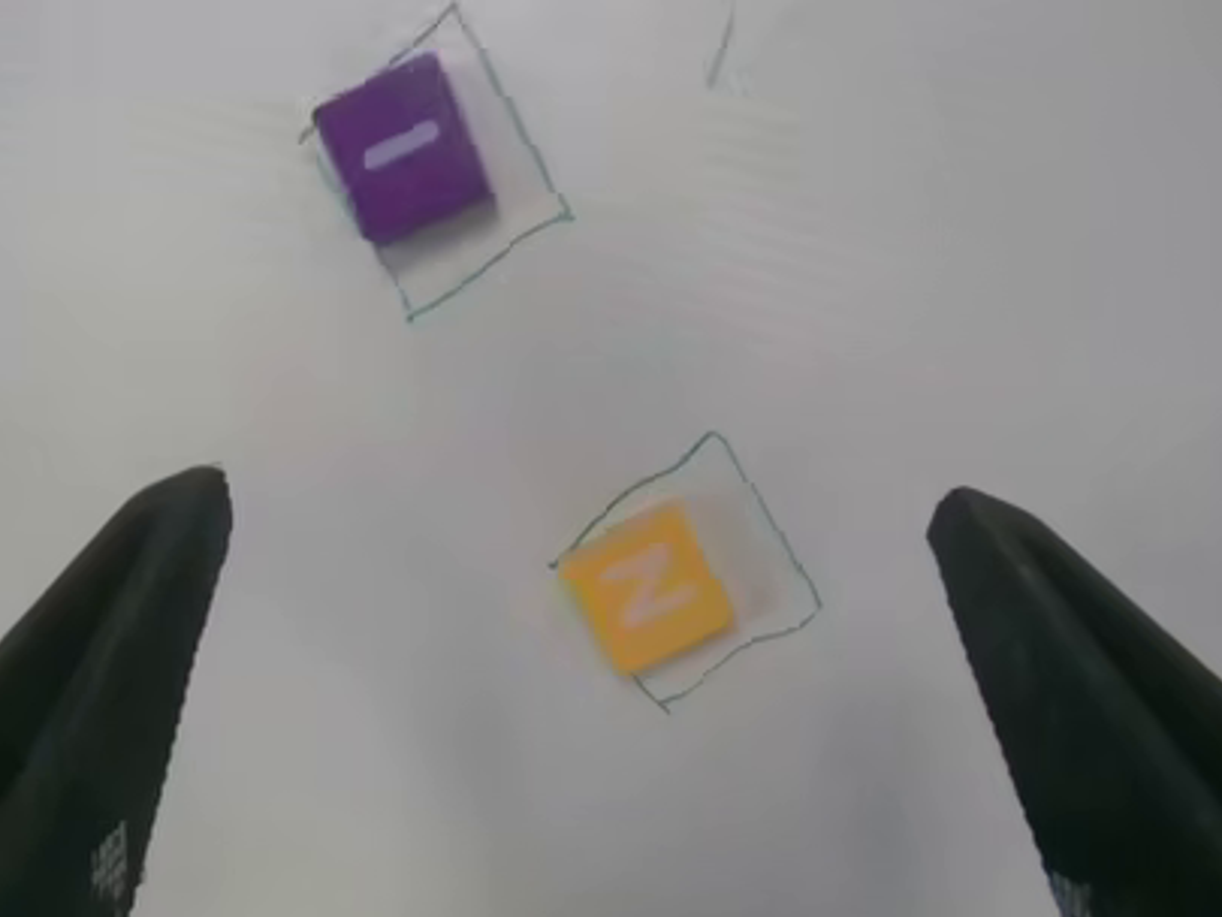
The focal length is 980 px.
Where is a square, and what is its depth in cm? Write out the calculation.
Location: (653, 601)
Edge pixels: (615, 530), (678, 654)
Apparent size = sqrt((678 - 615)**2 + (654 - 530)**2) = 139 px
Physical size ~ 3.2 cm
Distance from the camera = focal length * physical size / apparent size = 980 * 3.2 / 139 = 22.6 cm
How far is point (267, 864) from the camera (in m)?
0.264
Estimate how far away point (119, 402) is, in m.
0.243
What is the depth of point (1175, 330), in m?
0.212
